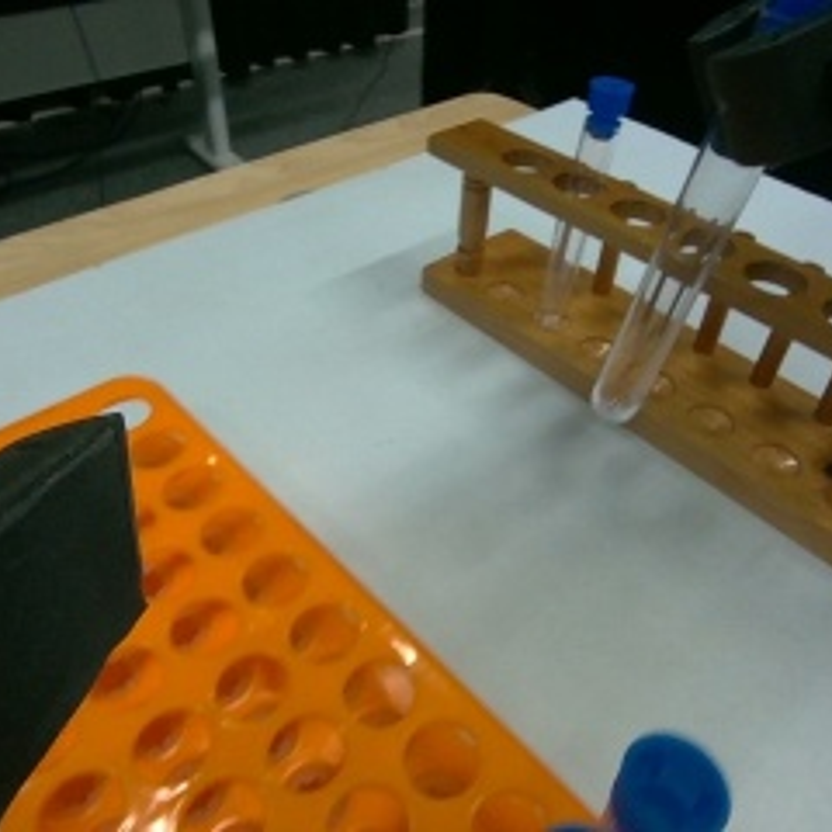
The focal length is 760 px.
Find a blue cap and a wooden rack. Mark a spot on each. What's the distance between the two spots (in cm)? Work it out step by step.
Blue cap: at (670, 795), depth ≈ 11.2 cm
Wooden rack: at (764, 435), depth ≈ 31.0 cm
Difference across the image ≈ 11.4 cm
Depth difference = 31.0 − 11.2 = 19.8 cm
Straight-line distance = √(difference across the image² + depth difference²) = √(11.4² + 19.8²) = 22.8 cm
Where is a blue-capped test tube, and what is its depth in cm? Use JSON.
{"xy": [611, 91], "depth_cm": 28.6}
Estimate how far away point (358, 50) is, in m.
2.504
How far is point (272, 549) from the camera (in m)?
0.218
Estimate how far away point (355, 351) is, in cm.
36.2
